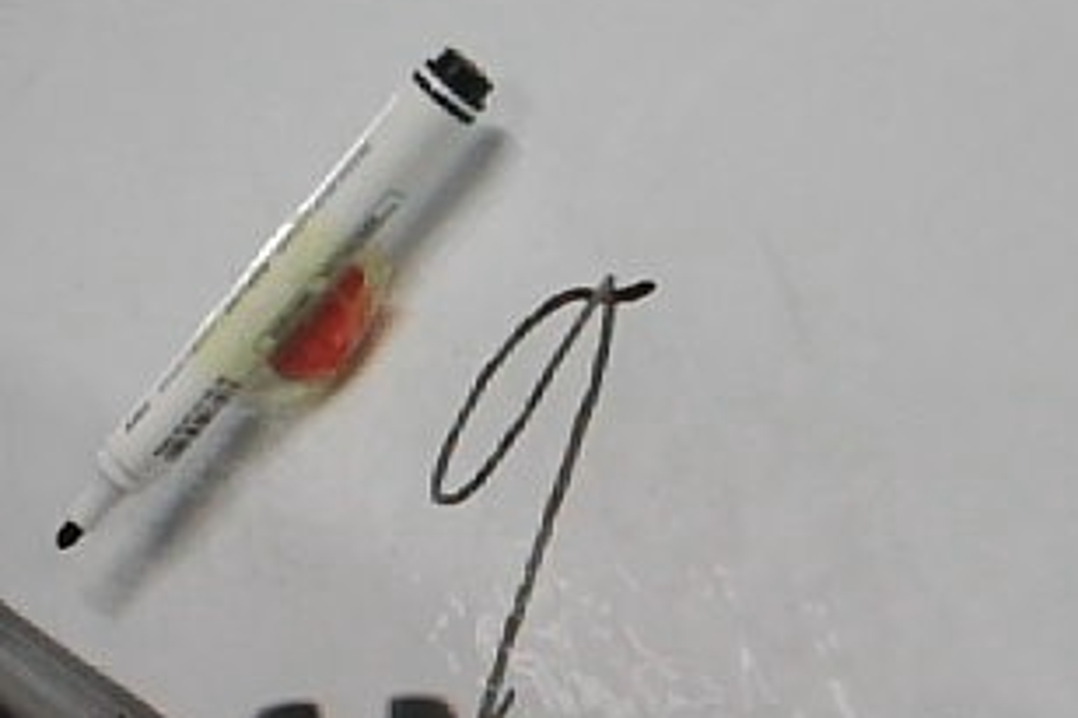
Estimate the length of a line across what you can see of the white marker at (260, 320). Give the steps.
Actual size ~ 13.9 cm
Edges: (63, 549), (477, 69)
Size in the image = sqrt((477 - 63)**2 + (549 - 69)**2) = 634 px
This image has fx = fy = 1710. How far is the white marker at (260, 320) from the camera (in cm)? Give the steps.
Distance = focal length * actual size / size in the image = 1710 * 13.9 / 634 = 37.5 cm
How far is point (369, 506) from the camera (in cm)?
34.8
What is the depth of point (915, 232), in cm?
28.5
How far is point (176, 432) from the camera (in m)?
0.363
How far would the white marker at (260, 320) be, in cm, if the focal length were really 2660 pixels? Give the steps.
Distance = focal length * actual size / size in the image = 2660 * 13.9 / 634 = 58.3 cm
